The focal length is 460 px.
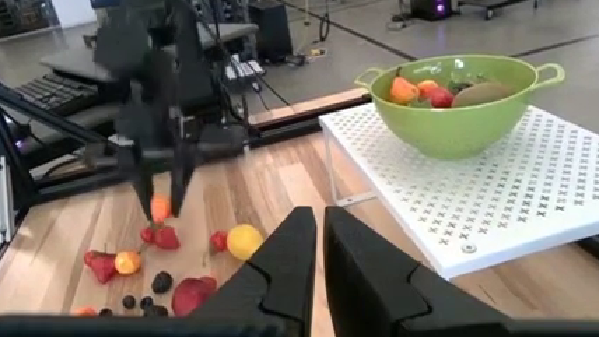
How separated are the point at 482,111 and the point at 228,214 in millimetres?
421

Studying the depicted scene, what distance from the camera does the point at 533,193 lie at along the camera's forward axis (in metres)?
0.380

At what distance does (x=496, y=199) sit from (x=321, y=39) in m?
4.238

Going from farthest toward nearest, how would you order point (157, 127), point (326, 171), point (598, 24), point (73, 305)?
point (598, 24) > point (326, 171) > point (73, 305) > point (157, 127)

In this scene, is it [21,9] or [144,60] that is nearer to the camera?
[144,60]

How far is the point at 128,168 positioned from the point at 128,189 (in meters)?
0.329

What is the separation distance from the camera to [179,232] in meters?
0.666

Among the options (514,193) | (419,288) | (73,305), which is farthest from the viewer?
(73,305)

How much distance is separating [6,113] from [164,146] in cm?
47.7

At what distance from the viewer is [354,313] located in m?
0.080

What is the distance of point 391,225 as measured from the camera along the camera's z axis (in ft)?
1.978

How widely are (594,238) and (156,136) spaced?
1.589 ft

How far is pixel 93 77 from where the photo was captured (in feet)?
3.573

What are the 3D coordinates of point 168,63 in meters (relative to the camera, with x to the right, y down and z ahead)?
(-0.154, -0.123, 0.524)

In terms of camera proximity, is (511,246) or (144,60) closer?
(511,246)

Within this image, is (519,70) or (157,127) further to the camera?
(157,127)

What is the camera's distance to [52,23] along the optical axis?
438.5cm

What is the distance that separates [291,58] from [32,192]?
11.159ft

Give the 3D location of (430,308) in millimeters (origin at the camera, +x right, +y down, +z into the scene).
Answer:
(17, 19, 63)

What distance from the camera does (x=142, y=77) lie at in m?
0.479

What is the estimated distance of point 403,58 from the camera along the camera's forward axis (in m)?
3.581

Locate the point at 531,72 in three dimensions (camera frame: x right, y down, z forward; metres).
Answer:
(0.208, -0.087, 0.416)

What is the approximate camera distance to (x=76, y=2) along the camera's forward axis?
4.302m
